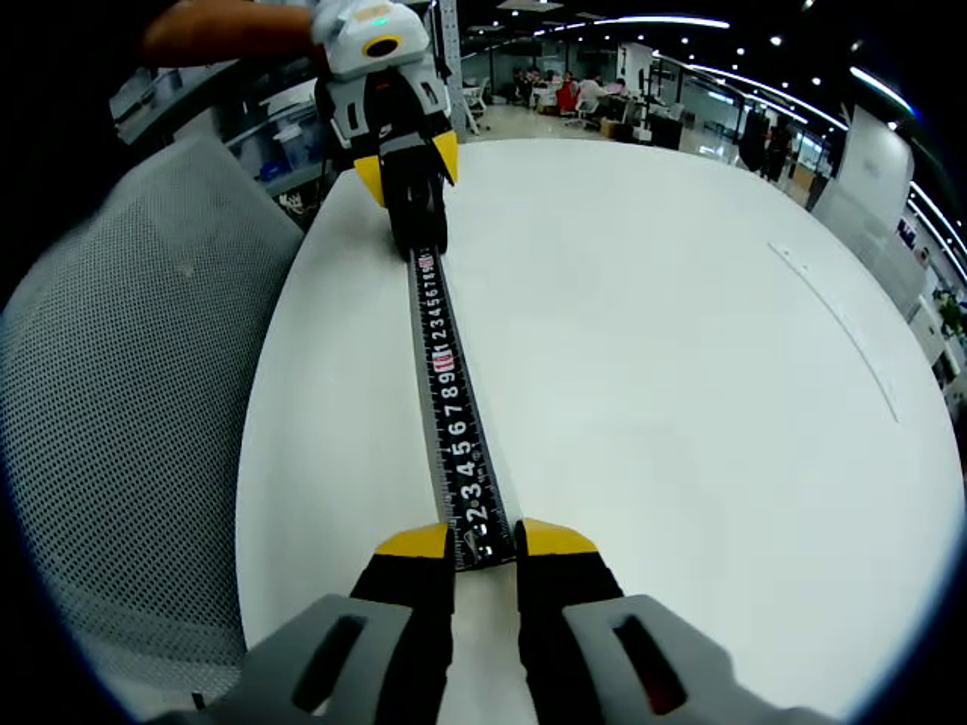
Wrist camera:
- Tell me how wide the tape measure is.
[A] 51 mm [B] 25 mm
- [B] 25 mm
- What is the depth value of the tape measure?
[A] 125 mm [B] 198 mm [C] 313 mm
- [A] 125 mm
